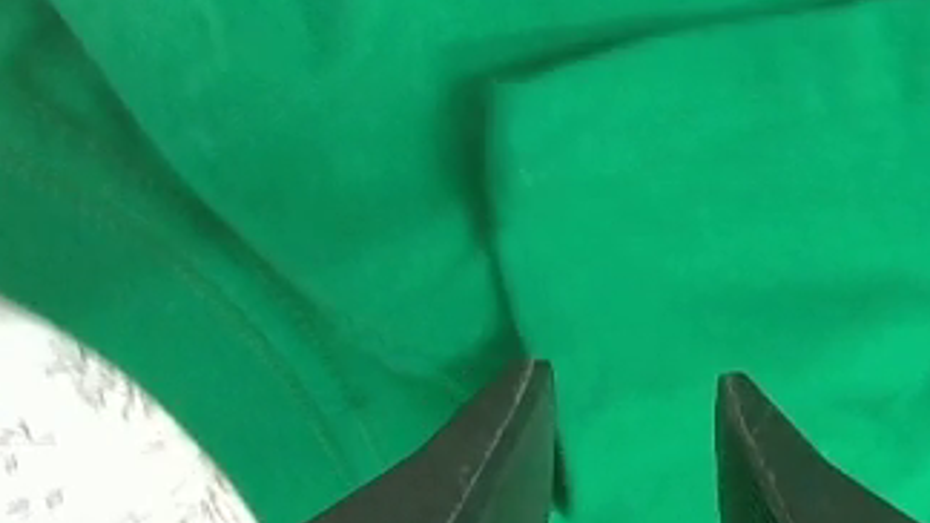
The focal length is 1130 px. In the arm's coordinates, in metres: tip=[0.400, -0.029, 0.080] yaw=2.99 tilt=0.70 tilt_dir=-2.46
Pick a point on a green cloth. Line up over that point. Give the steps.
Green cloth: at (859, 35)
Spot straight below the gripper: (498, 280)
Offset right in the picture ~ 0.077 m
Offset up in the picture ~ 0.032 m
Picture right, in the arm's axes = (cos(yaw), sin(yaw)) = (cos(2.99), sin(2.99)) = (-0.989, 0.151)
Picture up, in the arm's axes = (-sin(yaw), cos(yaw)) = (-0.151, -0.989)
Move = offset right * picture right + offset up * picture up = 0.077 * (-0.989, 0.151) + 0.032 * (-0.151, -0.989) = (-0.081, -0.020) m
New position = tip + move = (0.400, -0.029) + (-0.081, -0.020) = (0.319, -0.049) m
Distance to move = sqrt((-0.081)**2 + (-0.020)**2) = 0.083 m
Lined up before the move (within 0.02 m)? 0.083 >= 0.02, so no
